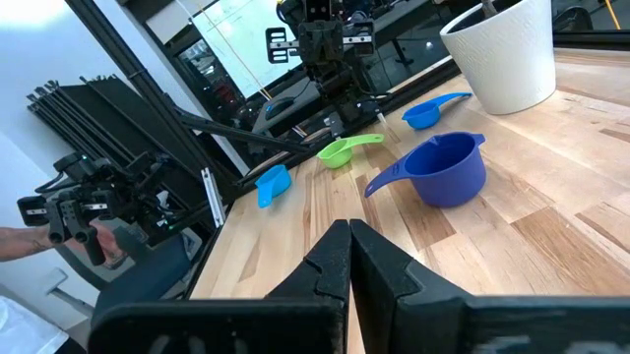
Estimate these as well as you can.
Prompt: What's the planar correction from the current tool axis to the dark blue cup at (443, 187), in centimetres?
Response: 12.1 cm to the right, then 7.4 cm down

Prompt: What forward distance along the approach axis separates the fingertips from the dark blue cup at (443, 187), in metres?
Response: 0.222 m

